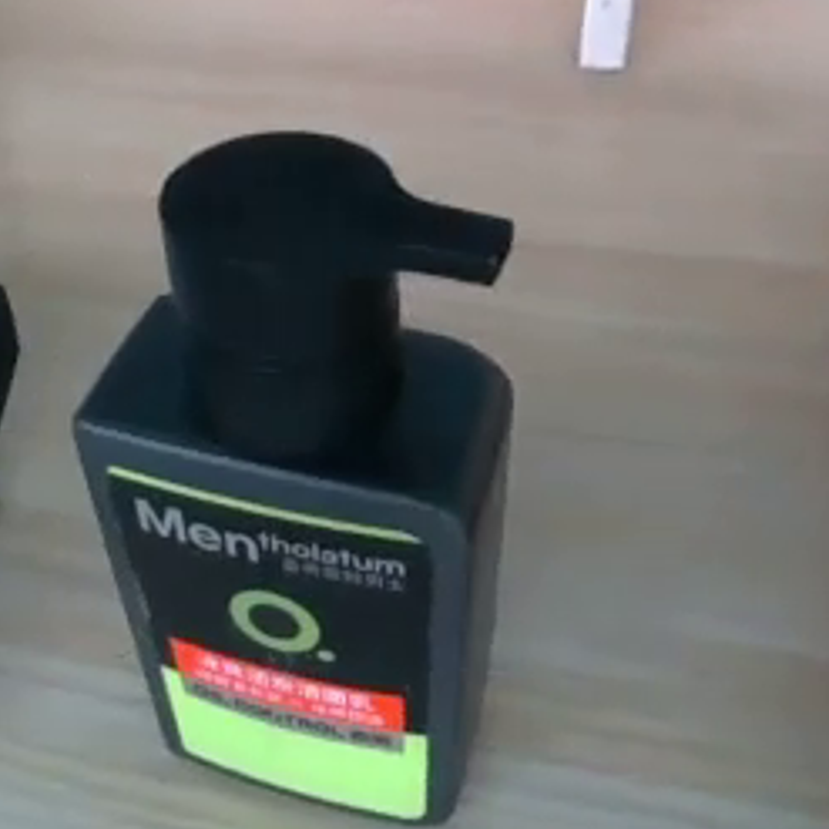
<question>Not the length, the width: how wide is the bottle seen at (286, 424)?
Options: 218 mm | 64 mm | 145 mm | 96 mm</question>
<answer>64 mm</answer>
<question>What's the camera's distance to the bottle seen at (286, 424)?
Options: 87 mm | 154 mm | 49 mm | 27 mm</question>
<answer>154 mm</answer>
